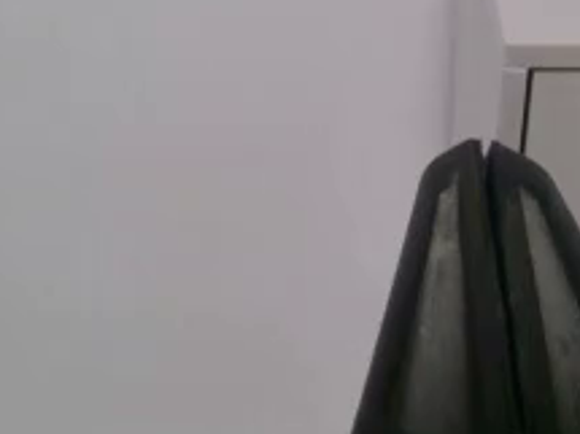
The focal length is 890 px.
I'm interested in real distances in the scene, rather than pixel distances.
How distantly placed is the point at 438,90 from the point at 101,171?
0.260 meters

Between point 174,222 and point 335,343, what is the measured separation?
0.186 m

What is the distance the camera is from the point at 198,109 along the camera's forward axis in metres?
0.638

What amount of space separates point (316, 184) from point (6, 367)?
1.175 feet

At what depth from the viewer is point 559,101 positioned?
29.5 centimetres

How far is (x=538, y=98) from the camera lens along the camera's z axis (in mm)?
295

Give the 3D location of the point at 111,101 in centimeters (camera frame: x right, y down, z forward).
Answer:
(-12.4, -8.2, 64.0)

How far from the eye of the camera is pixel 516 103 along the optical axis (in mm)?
296

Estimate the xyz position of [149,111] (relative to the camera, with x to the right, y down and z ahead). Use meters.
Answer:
(-0.098, -0.075, 0.644)

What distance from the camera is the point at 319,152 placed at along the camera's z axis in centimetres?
65.1

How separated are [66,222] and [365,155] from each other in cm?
24.4

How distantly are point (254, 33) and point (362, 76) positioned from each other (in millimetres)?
79

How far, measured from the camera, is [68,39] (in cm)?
61.2

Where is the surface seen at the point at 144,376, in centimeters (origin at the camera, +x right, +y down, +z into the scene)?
(-13.1, 14.5, 82.7)

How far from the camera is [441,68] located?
0.596 metres

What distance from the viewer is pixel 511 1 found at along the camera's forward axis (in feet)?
1.003

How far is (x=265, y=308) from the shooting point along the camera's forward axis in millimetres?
757
